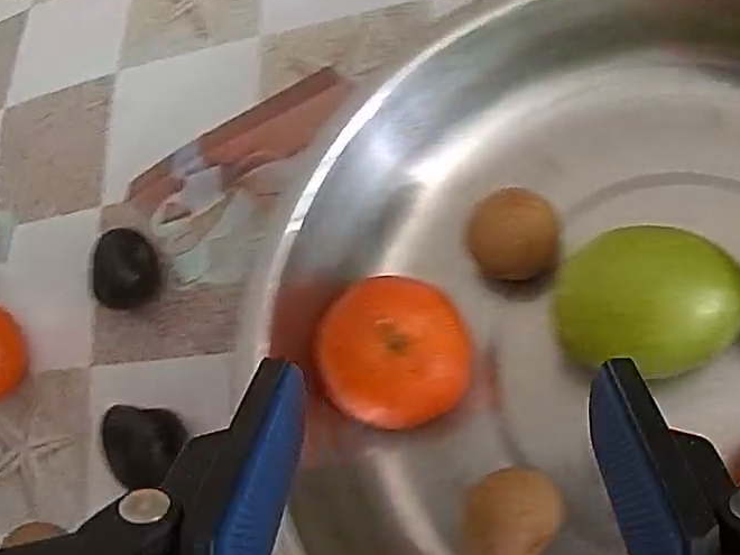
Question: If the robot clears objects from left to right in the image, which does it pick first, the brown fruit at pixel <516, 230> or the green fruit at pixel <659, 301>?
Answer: the brown fruit

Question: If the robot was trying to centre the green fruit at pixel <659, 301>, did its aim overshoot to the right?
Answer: no

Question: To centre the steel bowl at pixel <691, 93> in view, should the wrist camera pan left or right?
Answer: right

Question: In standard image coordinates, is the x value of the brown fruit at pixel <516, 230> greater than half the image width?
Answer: yes

